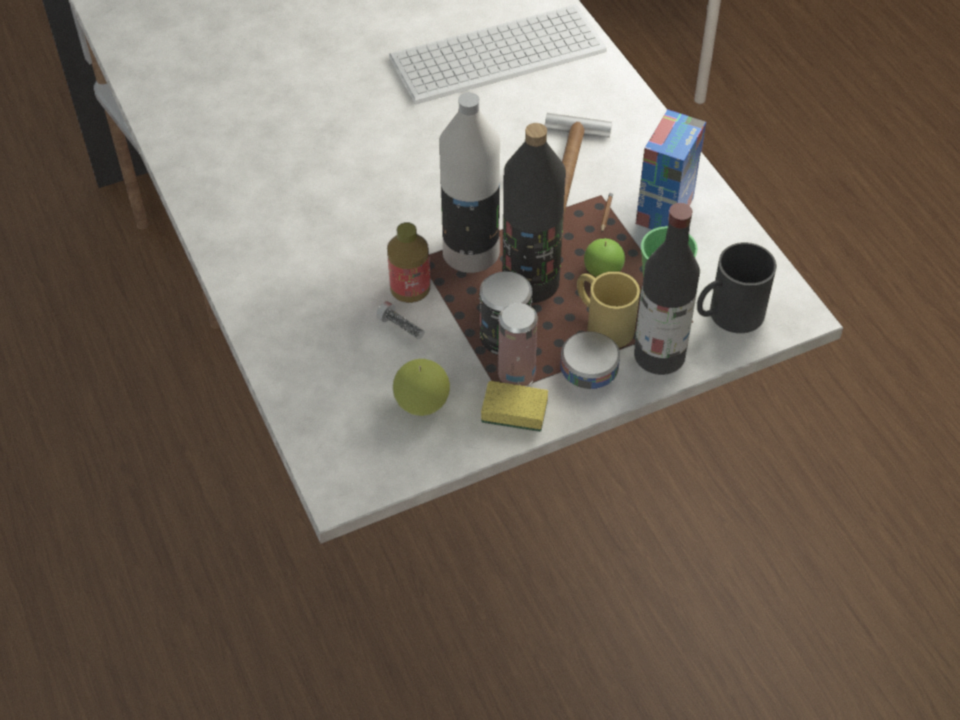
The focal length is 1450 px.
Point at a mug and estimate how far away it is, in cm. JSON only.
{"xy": [611, 305], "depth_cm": 216.0}
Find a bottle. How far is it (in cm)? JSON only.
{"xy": [470, 188], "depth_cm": 208.4}
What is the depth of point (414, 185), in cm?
234.6
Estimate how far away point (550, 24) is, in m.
2.567
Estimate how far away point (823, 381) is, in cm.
323.7
